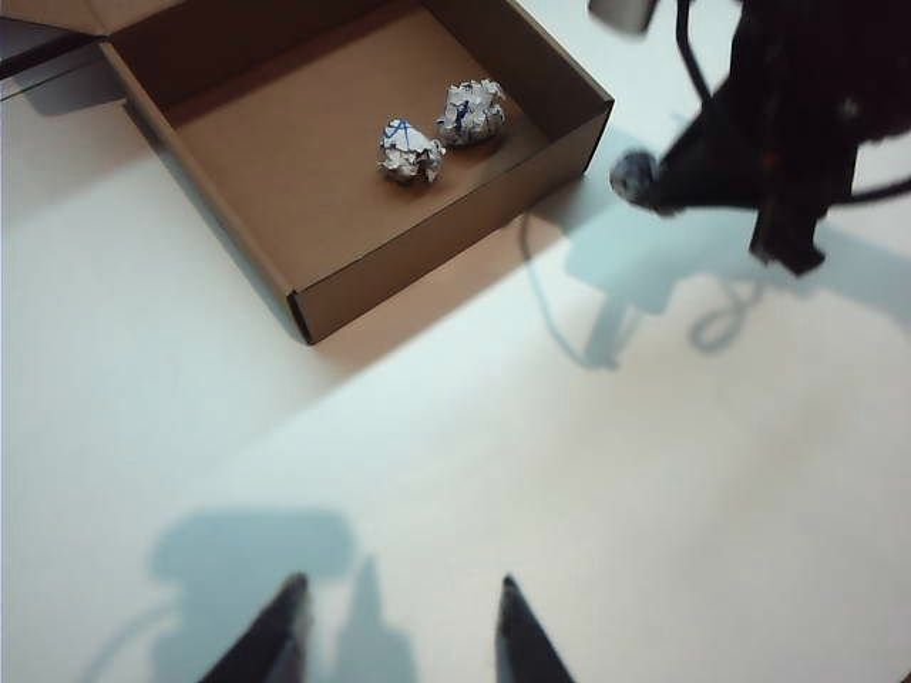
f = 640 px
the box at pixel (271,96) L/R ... left
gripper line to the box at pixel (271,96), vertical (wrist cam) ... up by 1.8 cm
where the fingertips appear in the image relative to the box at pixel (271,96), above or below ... below
